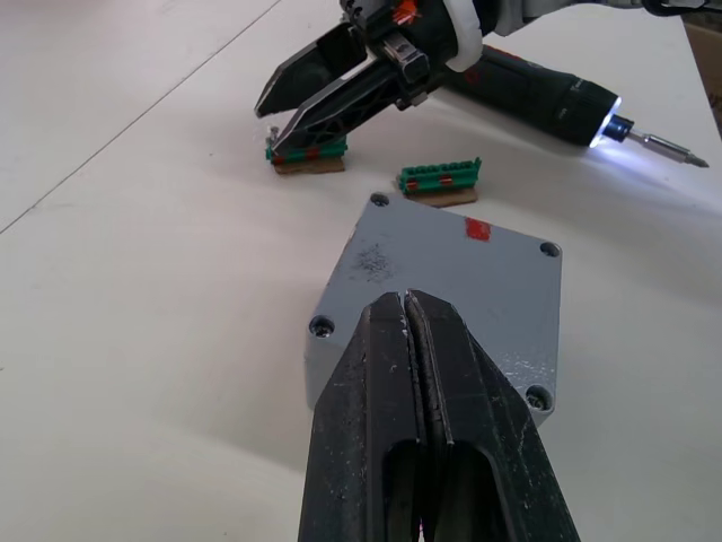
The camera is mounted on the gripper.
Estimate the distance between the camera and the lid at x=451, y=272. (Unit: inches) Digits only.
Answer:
6.1
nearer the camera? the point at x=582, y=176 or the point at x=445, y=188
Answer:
point at x=445, y=188
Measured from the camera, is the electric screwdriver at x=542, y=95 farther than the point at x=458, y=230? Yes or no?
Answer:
yes
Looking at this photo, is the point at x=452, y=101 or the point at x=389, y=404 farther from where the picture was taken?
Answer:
point at x=452, y=101
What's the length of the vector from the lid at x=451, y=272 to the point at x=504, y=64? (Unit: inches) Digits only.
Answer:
8.1
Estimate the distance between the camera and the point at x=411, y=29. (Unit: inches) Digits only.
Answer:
8.1
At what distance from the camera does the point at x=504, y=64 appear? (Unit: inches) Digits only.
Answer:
11.6
